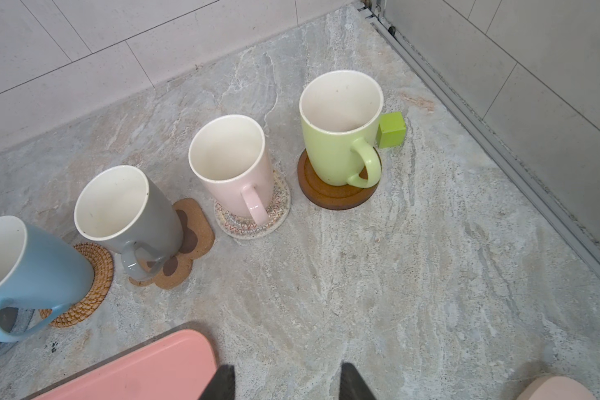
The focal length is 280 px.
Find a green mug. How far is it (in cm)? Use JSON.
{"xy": [342, 96], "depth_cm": 31.3}
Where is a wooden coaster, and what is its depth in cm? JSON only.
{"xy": [331, 197], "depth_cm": 35.2}
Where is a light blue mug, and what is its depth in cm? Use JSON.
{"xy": [16, 267], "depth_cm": 26.7}
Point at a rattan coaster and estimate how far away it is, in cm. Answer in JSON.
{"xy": [98, 255], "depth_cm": 38.3}
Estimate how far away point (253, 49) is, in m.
0.52
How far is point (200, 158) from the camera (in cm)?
29.8
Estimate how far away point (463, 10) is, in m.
0.39
